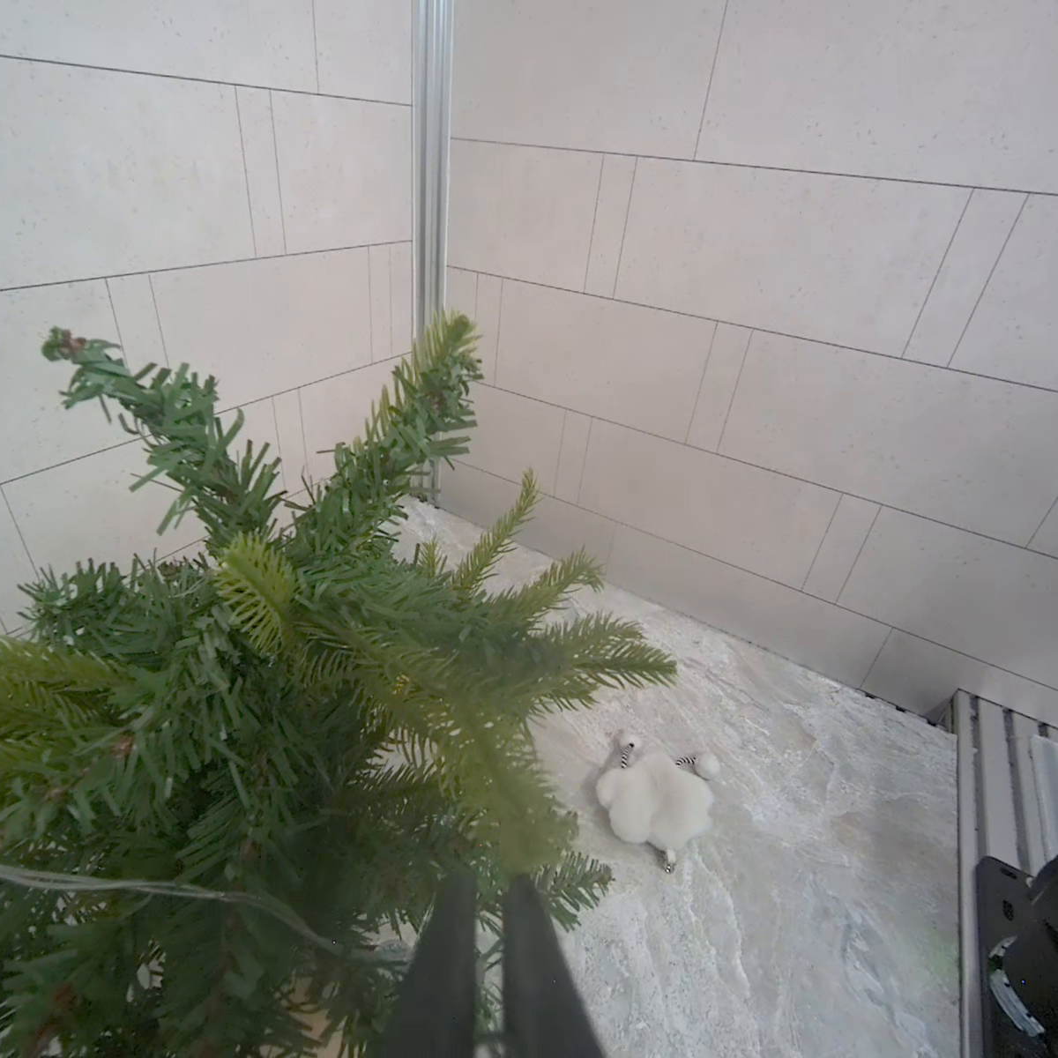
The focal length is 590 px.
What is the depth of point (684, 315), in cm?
64.9
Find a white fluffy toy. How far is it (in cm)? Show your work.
Position in the image: (659, 802)
Endpoints: (596, 789), (709, 817)
Span in pixels = sqrt((709 - 596)^2 + (817 - 789)^2) = 116 px
Physical span ≈ 9.3 cm
Distance = focal length * physical span / span in pixels = 590 * 9.3 / 116 = 47.3 cm
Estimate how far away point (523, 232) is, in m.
0.710
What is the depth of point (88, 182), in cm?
44.5
